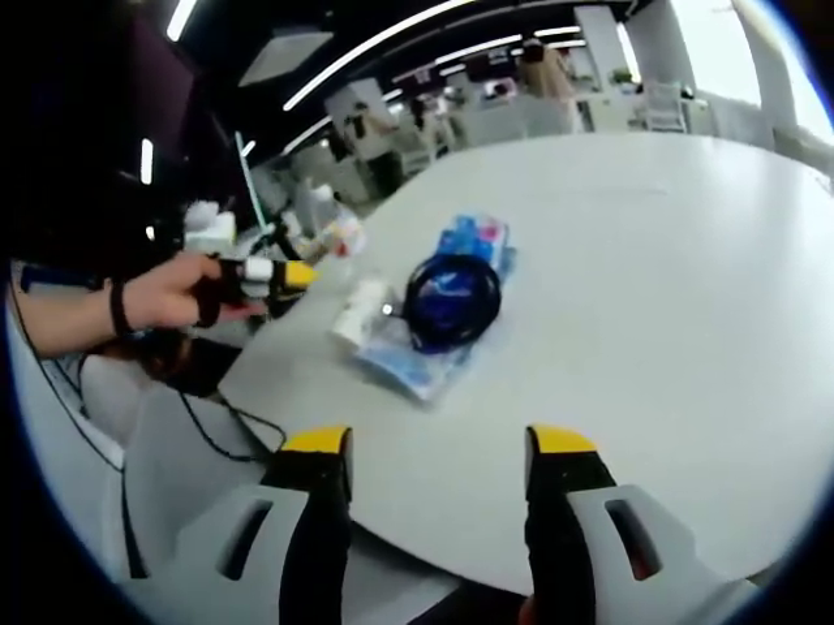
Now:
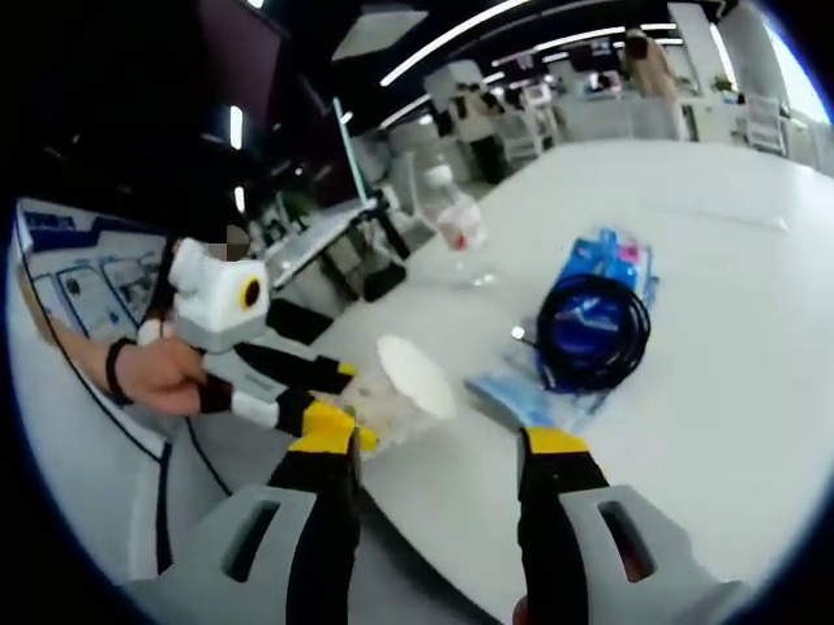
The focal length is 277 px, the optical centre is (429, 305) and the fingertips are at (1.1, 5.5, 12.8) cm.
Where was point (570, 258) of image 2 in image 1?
[437, 247]
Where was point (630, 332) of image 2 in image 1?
[484, 296]
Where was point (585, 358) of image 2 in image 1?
[446, 322]
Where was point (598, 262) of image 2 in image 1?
[459, 245]
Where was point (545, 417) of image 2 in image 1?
[421, 375]
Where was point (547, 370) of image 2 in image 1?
[416, 335]
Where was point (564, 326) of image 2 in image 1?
[426, 298]
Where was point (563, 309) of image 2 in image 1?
[425, 285]
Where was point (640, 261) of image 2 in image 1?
[498, 238]
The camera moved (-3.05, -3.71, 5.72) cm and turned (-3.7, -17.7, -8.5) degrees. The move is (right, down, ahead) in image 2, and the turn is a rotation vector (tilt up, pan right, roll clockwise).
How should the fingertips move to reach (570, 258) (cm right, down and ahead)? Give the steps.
In image 1: (437, 247)
Lens distortion: too large to triangulate
Depth by eye ≈ 30.9 cm
Right of the camera ≈ 17.4 cm
Down from the camera ≈ -5.8 cm
Offset = (right, down, depth) − fingertips = (17.4, -5.8, 30.9) − (1.1, 5.5, 12.8) = (16.3, -11.3, 18.1) cm
Between the fingers? no
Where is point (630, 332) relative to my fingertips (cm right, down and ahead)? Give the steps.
In image 1: (484, 296)
Lens distortion: too large to triangulate
Depth by eye ≈ 18.9 cm
Right of the camera ≈ 16.9 cm
Down from the camera ≈ 2.3 cm
Offset = (right, down, depth) − fingertips = (16.9, 2.3, 18.9) − (1.1, 5.5, 12.8) = (15.8, -3.2, 6.1) cm
Between the fingers? no
